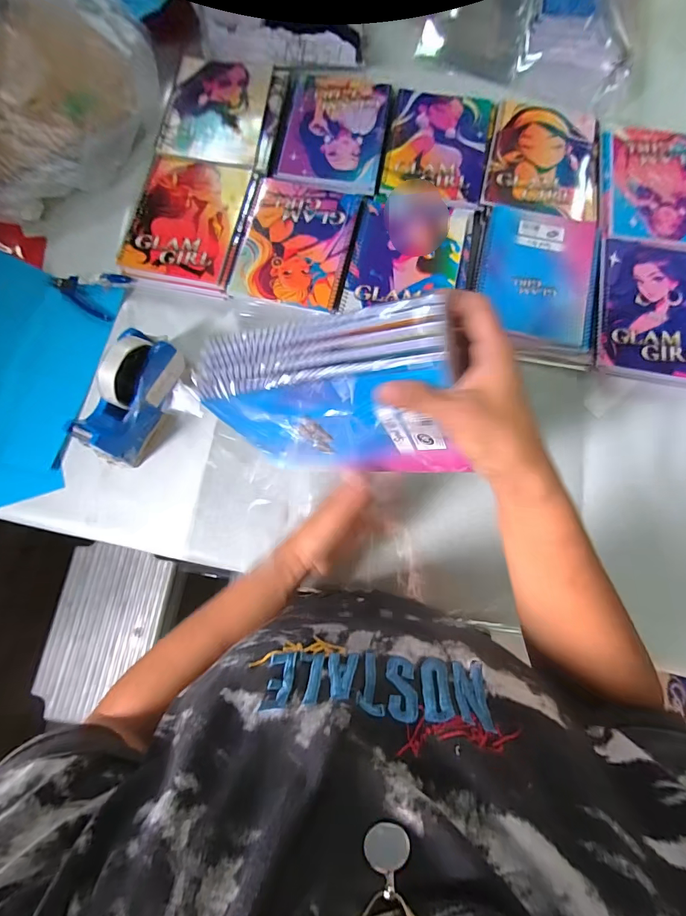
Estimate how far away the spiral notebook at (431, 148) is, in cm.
59.8
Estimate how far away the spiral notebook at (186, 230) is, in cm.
57.5
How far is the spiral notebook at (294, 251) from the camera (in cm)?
56.4
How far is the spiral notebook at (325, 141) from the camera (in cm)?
61.0
